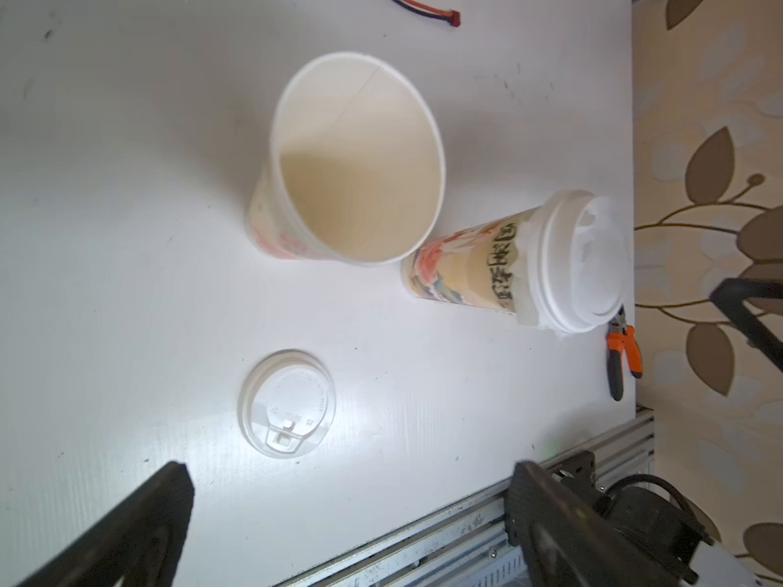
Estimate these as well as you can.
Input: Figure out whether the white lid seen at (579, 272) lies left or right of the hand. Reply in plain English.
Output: It's right for the white lid seen at (579, 272).
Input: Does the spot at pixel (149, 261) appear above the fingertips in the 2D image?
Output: Yes.
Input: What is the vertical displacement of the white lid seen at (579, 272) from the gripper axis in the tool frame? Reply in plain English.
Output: A correction of 0.6 centimetres up.
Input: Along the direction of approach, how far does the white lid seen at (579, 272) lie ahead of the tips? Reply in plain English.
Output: The white lid seen at (579, 272): 12.7 centimetres.
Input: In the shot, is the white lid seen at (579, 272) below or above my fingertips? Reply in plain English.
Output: In the shot, the white lid seen at (579, 272) is above the fingertips.
